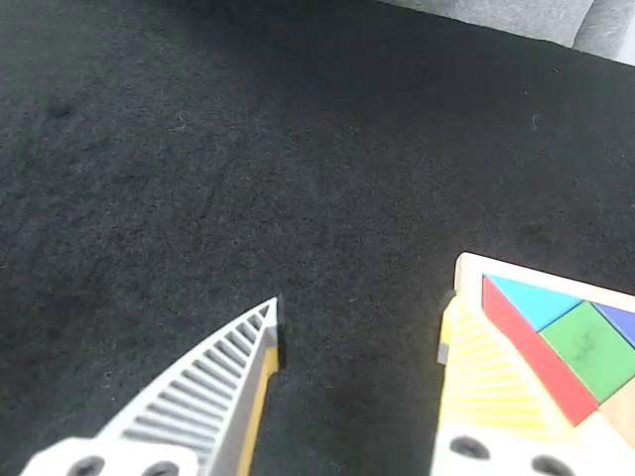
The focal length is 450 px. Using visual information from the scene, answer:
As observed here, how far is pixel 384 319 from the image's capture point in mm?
204

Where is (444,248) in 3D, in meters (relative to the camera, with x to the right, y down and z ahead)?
(0.070, 0.008, 0.231)

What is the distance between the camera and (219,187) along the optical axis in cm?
23.4

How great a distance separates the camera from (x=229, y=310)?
0.643ft

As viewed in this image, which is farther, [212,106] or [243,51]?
[243,51]

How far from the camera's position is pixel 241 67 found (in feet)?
0.96

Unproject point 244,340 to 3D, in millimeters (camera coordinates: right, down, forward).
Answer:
(-16, 27, 113)

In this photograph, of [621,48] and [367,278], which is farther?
[621,48]

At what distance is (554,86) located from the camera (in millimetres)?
324

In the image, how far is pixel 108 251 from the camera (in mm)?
205

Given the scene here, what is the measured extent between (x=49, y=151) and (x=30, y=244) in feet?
0.19

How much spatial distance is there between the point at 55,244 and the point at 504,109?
27.8cm

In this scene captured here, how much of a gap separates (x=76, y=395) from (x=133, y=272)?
0.177ft

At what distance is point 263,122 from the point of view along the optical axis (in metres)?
0.27

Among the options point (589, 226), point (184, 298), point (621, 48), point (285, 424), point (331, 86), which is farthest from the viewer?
point (621, 48)

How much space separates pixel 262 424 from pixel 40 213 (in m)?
0.14

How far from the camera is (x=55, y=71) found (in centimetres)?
27.0

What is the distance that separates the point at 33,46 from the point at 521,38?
1.140ft

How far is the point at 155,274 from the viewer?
7.94 inches

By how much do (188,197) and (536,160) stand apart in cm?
20.8

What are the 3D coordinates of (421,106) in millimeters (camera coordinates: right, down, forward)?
(74, -82, 293)

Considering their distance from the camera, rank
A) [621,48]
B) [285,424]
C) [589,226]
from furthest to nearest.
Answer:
[621,48] → [589,226] → [285,424]

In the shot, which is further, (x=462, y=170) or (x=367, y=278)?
(x=462, y=170)
